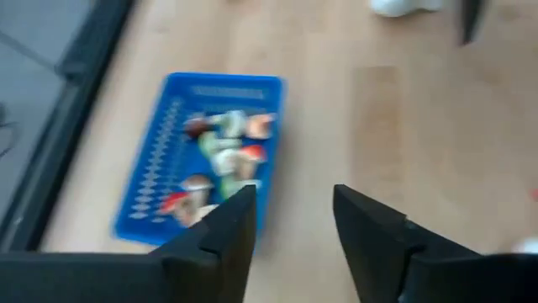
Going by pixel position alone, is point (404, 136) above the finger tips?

Yes.

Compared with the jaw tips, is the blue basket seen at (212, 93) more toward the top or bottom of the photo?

The blue basket seen at (212, 93) is closer to the top edge than the jaw tips.

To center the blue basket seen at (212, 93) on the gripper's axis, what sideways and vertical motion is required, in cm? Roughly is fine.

Go 7 centimeters left and 2 centimeters up.

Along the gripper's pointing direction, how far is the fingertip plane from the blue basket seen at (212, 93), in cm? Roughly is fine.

It's 17 centimeters.

